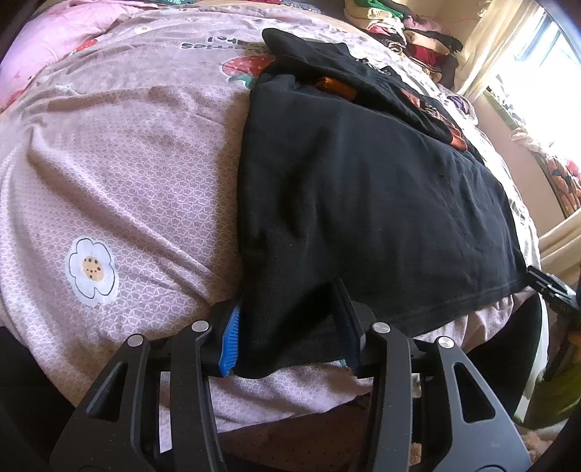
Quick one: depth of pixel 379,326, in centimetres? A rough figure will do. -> 7 cm.
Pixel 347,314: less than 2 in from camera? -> No.
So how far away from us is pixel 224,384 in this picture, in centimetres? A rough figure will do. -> 9 cm.
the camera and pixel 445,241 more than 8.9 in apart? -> No.
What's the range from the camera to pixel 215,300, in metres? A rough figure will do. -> 0.10 m.
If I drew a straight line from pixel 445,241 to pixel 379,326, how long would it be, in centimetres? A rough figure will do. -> 13 cm.
